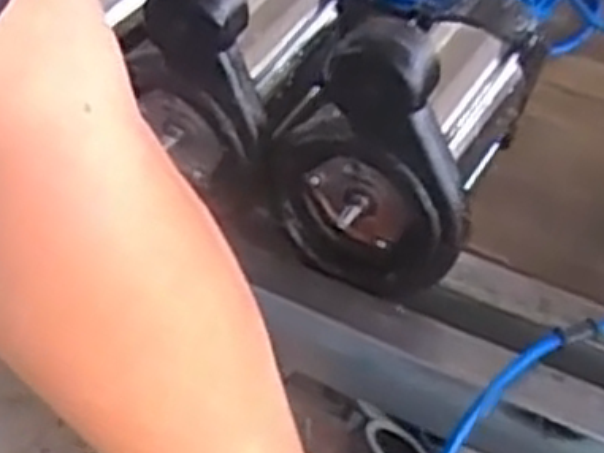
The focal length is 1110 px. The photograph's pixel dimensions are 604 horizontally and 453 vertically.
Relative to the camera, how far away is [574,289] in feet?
2.251

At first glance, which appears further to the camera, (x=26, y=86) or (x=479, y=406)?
(x=479, y=406)

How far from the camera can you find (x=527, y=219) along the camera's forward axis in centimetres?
73.9

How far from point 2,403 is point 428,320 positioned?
1.044 metres

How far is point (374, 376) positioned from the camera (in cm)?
65.5

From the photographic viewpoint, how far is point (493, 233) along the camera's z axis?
724 mm

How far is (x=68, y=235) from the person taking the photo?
0.938 ft

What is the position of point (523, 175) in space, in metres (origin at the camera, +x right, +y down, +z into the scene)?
(0.154, -0.036, 0.784)

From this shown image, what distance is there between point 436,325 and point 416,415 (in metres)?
0.054

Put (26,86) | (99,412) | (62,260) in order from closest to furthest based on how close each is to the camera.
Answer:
(26,86) → (62,260) → (99,412)

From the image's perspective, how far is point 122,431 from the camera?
0.337 meters

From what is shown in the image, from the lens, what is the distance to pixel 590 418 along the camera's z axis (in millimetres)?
606

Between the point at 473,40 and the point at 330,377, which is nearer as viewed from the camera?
the point at 330,377

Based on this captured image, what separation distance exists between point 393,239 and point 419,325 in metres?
0.054

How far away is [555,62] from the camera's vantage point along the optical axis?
2.819 ft

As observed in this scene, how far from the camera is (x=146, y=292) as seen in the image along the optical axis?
0.990 ft

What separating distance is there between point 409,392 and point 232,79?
0.681ft

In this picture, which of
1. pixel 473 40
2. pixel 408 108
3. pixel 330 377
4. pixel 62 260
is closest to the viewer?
pixel 62 260

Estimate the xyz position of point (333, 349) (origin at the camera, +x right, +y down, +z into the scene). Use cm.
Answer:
(1.9, 7.3, 66.3)

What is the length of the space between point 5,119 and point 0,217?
0.104ft

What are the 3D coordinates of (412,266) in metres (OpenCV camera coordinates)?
(0.065, 0.024, 0.654)

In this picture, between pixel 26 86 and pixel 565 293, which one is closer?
pixel 26 86

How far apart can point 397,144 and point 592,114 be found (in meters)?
0.282
